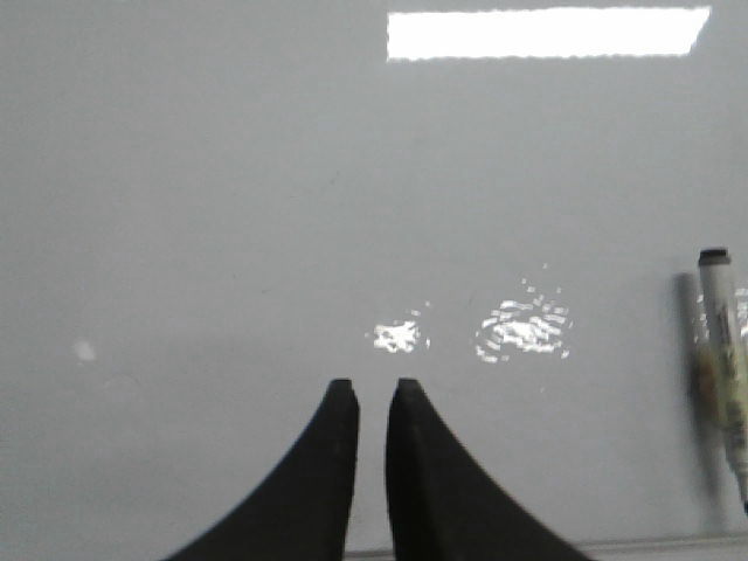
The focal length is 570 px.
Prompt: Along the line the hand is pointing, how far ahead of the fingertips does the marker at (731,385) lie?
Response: About 153mm along the axis.

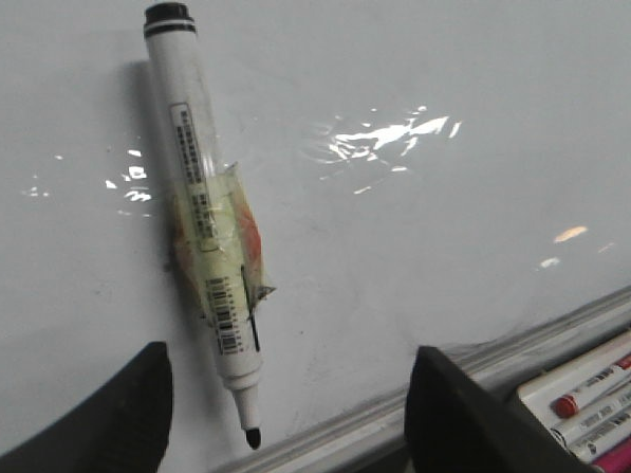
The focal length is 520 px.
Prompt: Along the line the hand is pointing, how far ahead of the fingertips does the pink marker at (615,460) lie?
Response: About 205mm along the axis.

